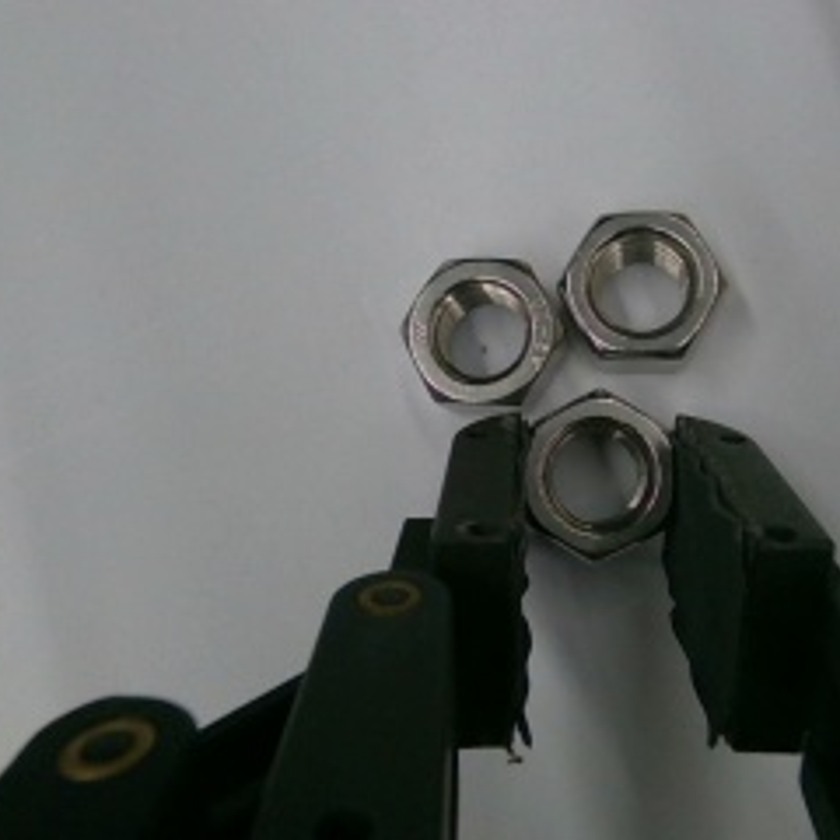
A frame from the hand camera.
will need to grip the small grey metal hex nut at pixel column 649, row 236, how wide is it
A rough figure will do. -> about 2 centimeters
